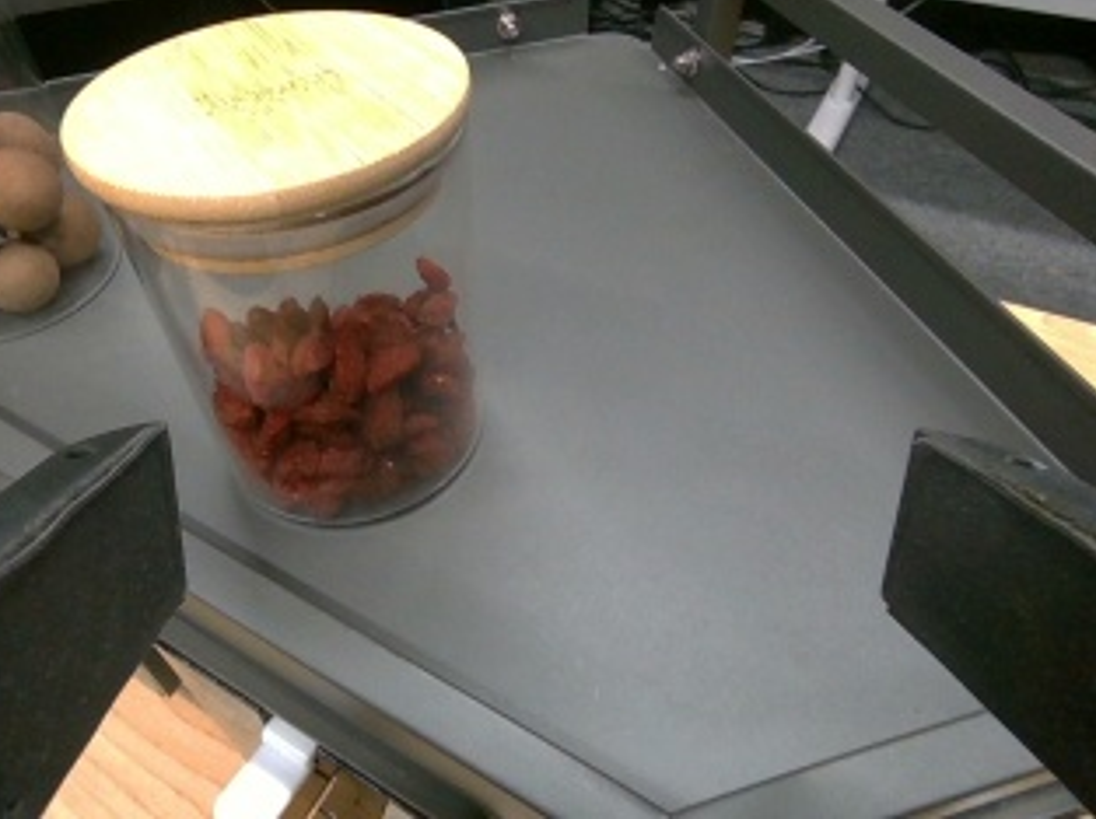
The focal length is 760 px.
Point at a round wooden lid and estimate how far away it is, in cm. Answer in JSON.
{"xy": [260, 120], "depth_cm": 11.8}
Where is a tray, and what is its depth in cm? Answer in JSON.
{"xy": [604, 642], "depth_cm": 14.9}
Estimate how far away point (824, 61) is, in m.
1.741
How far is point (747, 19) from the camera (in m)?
1.885
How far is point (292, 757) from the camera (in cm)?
15.0
